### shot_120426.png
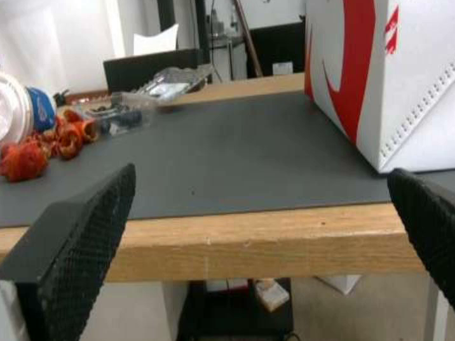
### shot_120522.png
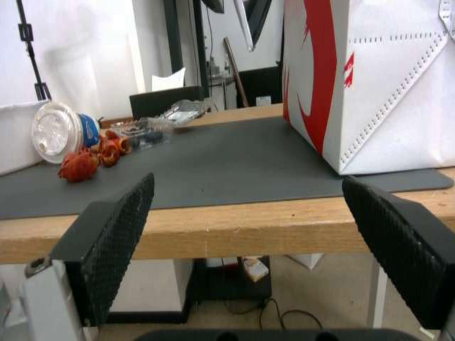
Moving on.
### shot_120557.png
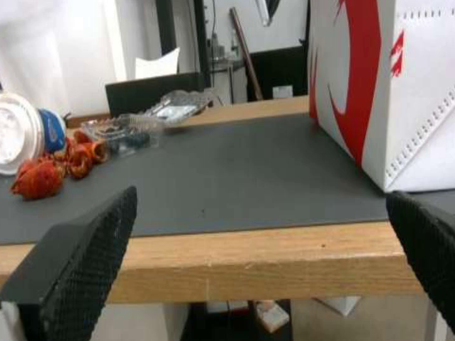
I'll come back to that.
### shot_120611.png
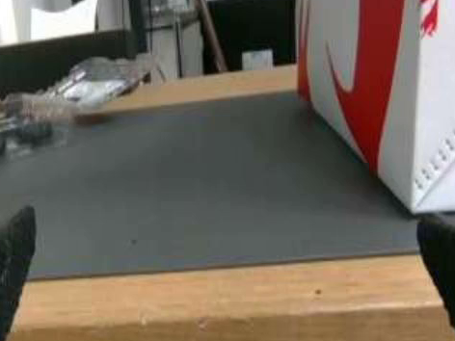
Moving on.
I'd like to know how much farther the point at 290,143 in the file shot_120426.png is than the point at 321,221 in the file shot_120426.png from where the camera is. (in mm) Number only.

132

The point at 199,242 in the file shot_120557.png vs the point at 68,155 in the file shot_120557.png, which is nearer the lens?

point at 199,242 in the file shot_120557.png

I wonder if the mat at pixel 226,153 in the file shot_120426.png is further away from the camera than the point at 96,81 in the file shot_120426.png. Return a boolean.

False

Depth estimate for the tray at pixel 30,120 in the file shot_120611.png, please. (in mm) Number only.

469

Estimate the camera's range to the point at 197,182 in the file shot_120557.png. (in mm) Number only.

328

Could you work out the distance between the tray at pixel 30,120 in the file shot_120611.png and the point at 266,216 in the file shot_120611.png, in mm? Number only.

306

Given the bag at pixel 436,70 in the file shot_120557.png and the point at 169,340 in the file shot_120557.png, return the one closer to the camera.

bag at pixel 436,70 in the file shot_120557.png

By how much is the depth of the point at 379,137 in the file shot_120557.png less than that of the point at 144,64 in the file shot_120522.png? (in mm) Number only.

612

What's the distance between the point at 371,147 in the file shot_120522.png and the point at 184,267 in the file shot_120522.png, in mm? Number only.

1198

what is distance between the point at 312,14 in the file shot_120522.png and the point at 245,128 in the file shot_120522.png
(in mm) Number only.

248

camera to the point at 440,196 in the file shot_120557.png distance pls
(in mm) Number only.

223

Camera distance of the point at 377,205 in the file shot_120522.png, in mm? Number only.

98

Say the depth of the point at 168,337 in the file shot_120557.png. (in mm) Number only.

1175

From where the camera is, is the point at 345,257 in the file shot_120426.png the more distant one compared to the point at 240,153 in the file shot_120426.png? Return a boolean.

False

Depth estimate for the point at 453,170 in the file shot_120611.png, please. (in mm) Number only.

241

